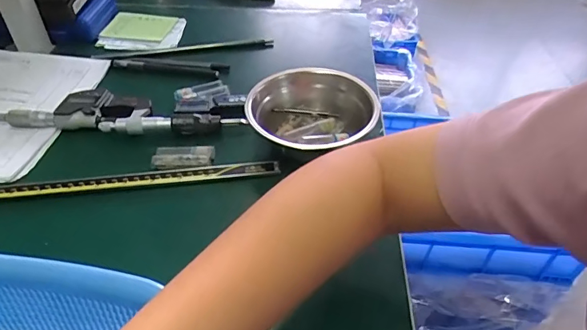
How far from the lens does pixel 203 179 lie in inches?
16.40

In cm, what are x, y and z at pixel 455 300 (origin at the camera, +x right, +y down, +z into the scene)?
(25.8, 21.6, 70.4)

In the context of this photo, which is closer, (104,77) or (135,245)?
(135,245)

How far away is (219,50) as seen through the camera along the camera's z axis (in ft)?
1.903

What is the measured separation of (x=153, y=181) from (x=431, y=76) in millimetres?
1593

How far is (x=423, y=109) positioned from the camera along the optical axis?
153.6 cm

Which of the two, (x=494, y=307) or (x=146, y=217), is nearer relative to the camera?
(x=146, y=217)

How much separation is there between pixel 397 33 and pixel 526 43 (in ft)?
2.547

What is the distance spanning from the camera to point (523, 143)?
8.59 inches

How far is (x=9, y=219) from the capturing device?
399 mm

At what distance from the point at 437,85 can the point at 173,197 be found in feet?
5.297

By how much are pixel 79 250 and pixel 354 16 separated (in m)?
0.470

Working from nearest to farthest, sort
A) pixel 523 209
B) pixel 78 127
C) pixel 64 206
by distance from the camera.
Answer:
pixel 523 209, pixel 64 206, pixel 78 127

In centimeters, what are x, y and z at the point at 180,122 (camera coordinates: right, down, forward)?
(-11.5, -4.3, 45.1)

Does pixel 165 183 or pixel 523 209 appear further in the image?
pixel 165 183

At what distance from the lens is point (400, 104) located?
4.917 ft

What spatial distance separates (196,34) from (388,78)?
1.161 meters

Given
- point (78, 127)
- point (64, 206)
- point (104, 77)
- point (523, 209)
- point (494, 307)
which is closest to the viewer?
point (523, 209)

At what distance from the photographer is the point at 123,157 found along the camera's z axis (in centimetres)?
50.1

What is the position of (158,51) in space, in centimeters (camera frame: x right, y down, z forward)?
(-17.8, -15.0, 58.1)

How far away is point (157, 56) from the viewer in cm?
55.9

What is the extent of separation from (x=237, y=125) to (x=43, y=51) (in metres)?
0.296

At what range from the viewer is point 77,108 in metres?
0.461
